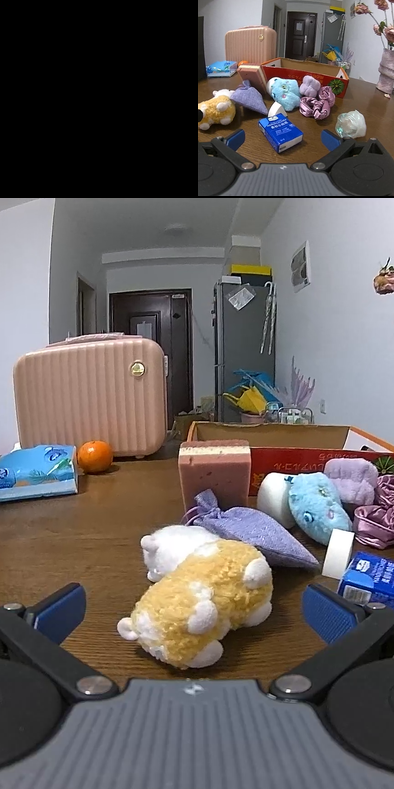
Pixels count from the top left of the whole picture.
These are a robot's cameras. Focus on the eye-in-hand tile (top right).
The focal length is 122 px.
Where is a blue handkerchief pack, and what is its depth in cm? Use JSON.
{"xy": [281, 131], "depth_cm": 20.2}
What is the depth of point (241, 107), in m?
0.305
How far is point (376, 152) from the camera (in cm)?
6.5
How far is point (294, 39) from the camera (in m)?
4.355
